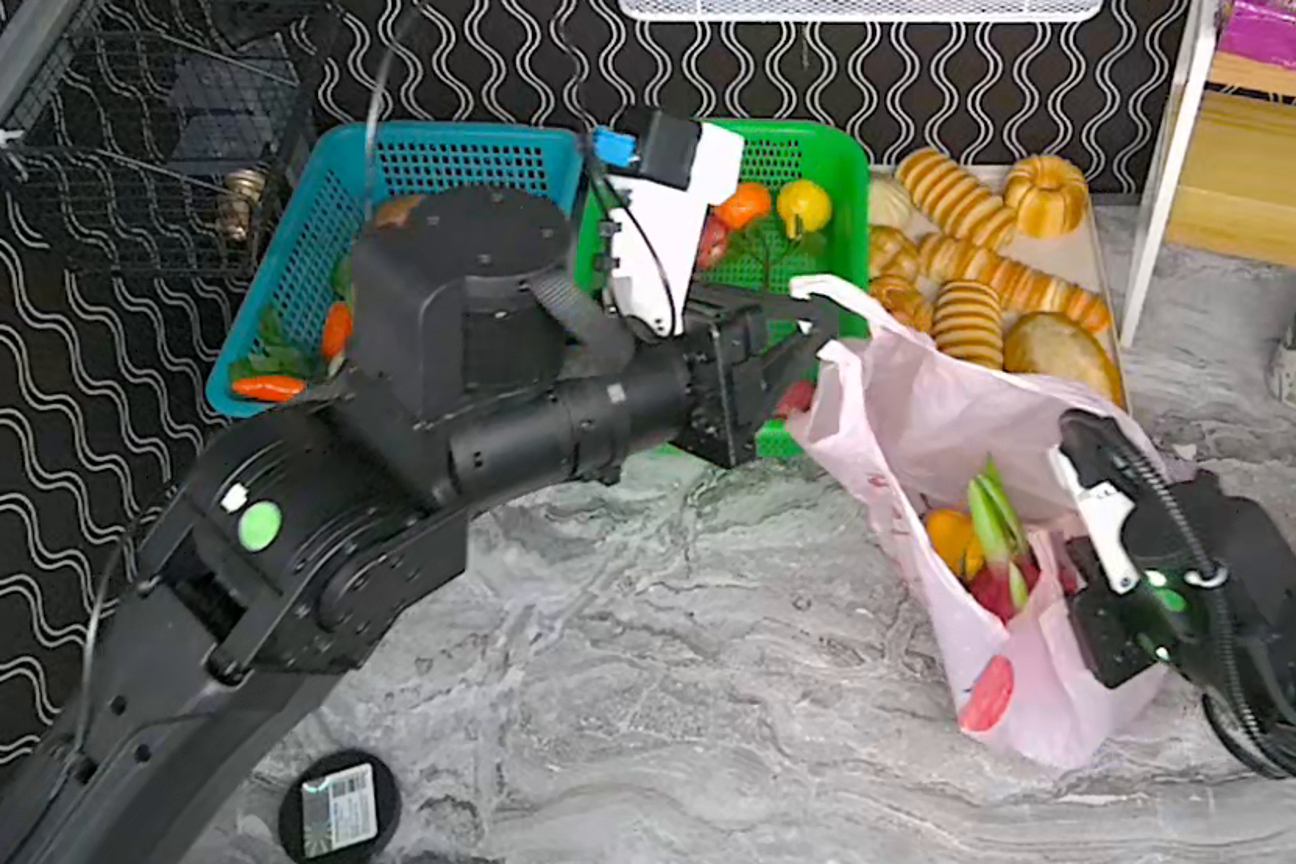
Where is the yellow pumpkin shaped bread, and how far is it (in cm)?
(1047, 197), 117.3 cm
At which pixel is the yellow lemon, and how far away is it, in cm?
(802, 206), 116.0 cm
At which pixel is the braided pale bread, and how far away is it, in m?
(895, 258), 1.131 m
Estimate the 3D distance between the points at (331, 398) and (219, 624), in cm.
9.1
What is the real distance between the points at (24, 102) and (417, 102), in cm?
46.1
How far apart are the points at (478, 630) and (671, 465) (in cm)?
20.9
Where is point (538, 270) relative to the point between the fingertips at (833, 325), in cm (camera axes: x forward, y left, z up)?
-17.6, 9.9, 1.8
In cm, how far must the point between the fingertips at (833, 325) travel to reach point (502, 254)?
20.7
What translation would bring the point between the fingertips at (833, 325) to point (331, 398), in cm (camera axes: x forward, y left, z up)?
-13.0, 18.8, -2.7
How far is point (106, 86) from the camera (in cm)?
89.8
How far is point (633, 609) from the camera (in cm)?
94.4
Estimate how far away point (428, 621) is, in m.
0.94
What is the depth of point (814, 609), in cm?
94.3
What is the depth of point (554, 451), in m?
0.45
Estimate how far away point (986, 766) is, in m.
0.87
